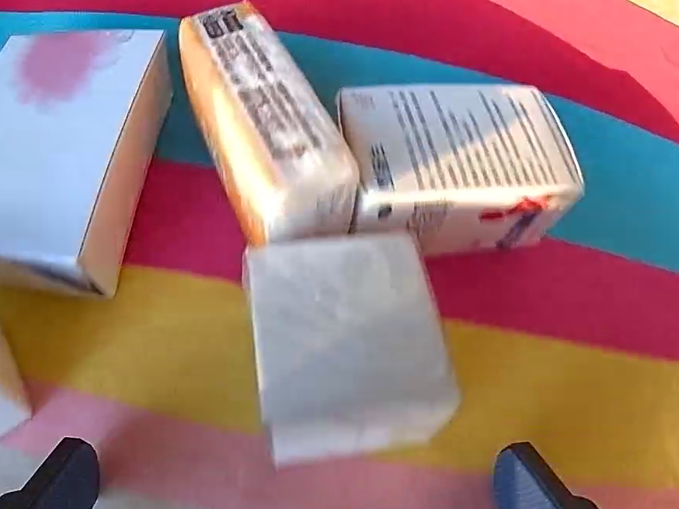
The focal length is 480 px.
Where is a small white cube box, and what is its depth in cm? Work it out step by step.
Location: (352, 361)
Edges: (256, 357), (441, 331)
Apparent span = sqrt((441 - 256)**2 + (357 - 331)**2) = 187 px
Physical span ~ 3.9 cm
Depth = focal length * physical span / apparent span = 480 * 3.9 / 187 = 10.0 cm
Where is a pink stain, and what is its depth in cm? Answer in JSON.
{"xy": [54, 66], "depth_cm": 12.4}
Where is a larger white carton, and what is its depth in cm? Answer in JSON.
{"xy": [37, 178], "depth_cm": 11.5}
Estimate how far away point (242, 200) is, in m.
0.118
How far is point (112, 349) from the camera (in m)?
0.131
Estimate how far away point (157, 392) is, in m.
0.124
